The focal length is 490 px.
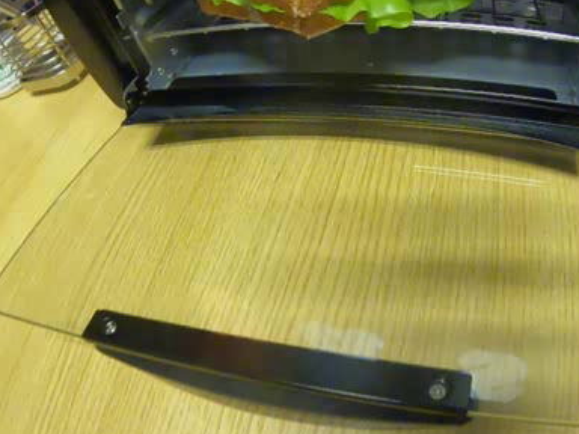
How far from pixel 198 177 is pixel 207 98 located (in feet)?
0.167

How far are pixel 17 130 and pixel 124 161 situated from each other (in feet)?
0.508

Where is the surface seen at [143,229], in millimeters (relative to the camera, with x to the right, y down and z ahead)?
(-77, 6, 255)

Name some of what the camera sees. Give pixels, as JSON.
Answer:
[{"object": "wire holder", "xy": [32, 39]}]

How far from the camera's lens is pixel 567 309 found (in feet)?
0.579

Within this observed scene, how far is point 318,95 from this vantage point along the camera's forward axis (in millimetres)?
251

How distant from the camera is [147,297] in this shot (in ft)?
0.743

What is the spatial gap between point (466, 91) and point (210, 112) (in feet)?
0.439

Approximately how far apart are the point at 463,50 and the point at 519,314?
0.537ft

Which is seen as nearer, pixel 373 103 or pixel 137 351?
pixel 137 351

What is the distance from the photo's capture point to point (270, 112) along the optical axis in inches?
10.12

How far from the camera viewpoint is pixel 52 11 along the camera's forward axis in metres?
0.228

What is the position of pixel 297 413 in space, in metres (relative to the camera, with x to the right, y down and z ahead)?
(0.002, 0.085, 0.174)

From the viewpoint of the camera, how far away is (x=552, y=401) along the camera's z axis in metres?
0.154

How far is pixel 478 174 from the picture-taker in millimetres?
232

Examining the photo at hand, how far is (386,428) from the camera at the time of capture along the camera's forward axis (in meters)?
0.162

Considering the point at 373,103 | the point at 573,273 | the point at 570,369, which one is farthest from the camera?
the point at 373,103

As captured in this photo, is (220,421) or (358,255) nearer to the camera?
(220,421)
